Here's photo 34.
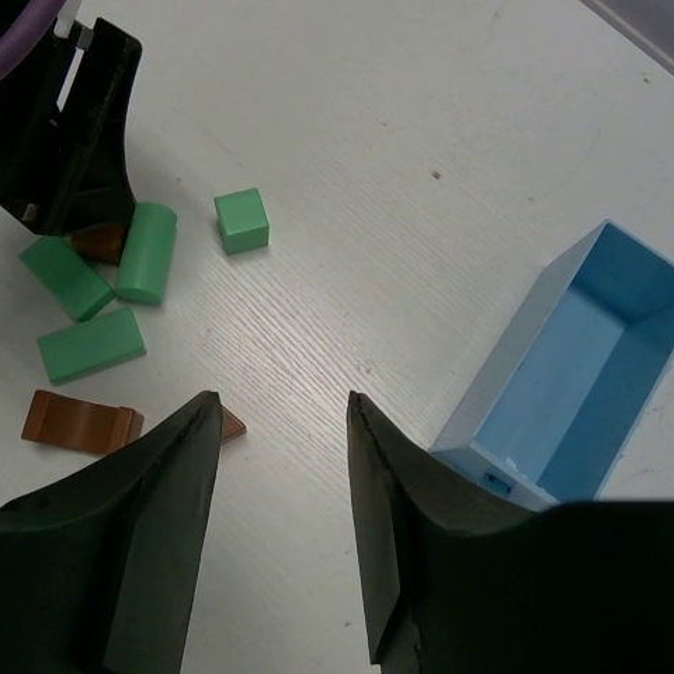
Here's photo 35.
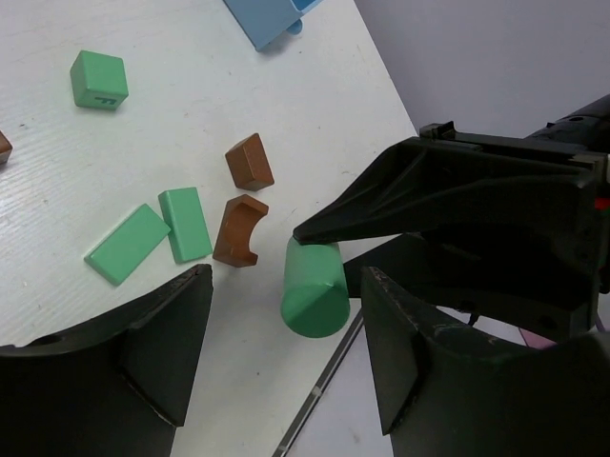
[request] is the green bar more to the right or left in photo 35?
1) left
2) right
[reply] 1
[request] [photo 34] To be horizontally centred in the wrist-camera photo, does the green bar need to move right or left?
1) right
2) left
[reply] 1
